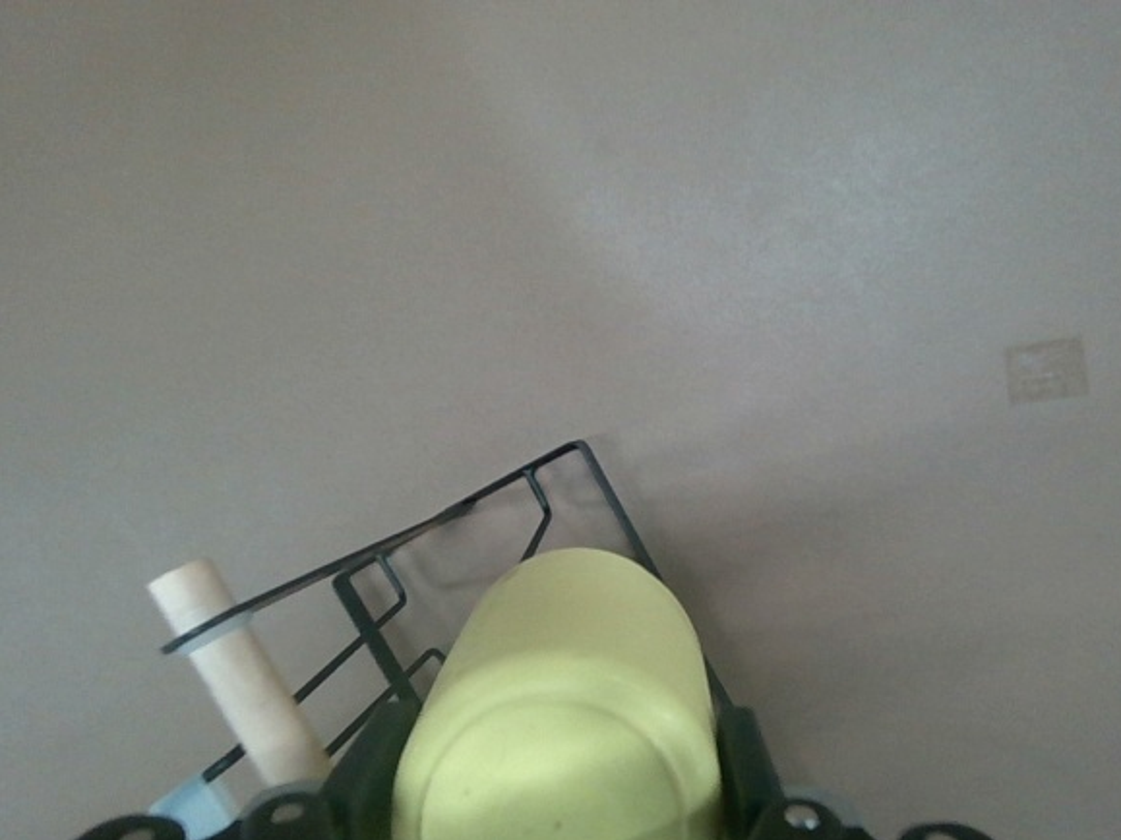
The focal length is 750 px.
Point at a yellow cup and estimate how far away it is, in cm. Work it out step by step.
Location: (558, 794)
Edge pixels: (409, 739), (713, 739)
Span in the image = 713 - 409 = 304 px
True span ~ 5.3 cm
Depth = focal length * true span / span in the image = 750 * 5.3 / 304 = 13.1 cm
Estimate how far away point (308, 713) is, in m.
0.358
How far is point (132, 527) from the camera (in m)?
0.362
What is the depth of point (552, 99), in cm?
31.5
